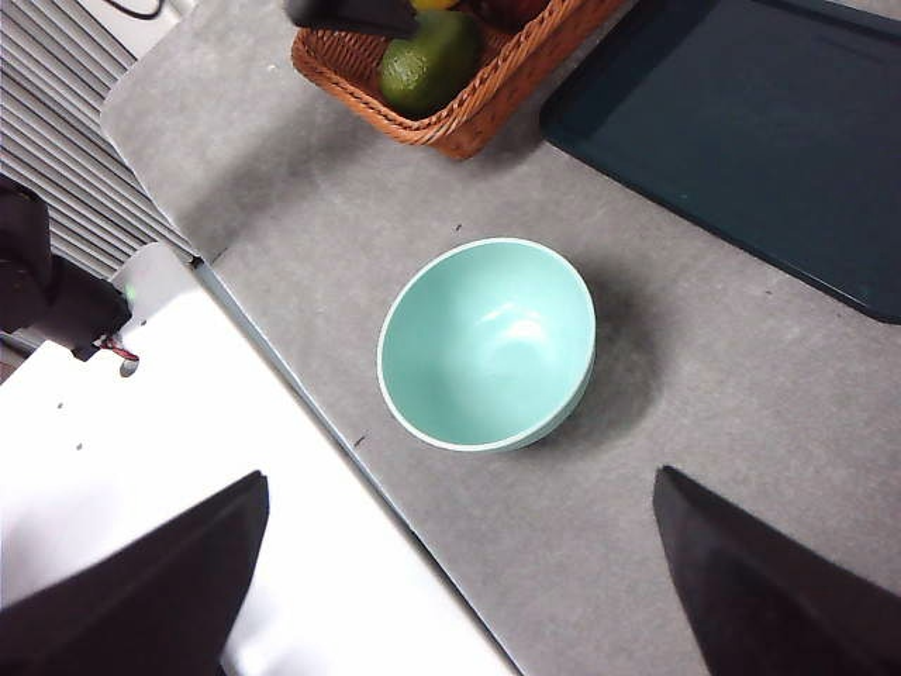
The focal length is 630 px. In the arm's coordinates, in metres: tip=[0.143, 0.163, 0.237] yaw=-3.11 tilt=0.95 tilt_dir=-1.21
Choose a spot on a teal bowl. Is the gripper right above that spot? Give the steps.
Teal bowl: at (490, 341)
Where the gripper would land: (646, 608)
Error right in the image ≈ -0.068 m
Error up in the image ≈ 0.148 m
Image right, in the arm's axes = (cos(yaw), sin(yaw)) = (cos(-3.11), sin(-3.11)) = (-1.000, -0.032)
Image up, in the arm's axes = (-sin(yaw), cos(yaw)) = (0.032, -1.000)
Move = error right × image right + error up × image up = -0.068 × (-1.000, -0.032) + 0.148 × (0.032, -1.000) = (0.073, -0.146) m
New position = tip + move = (0.143, 0.163) + (0.073, -0.146) = (0.216, 0.017) m
Distance to move = √(0.073² + (-0.146)²) = 0.163 m
Lined up (within 0.02 m)? 0.163 ≥ 0.02, so no
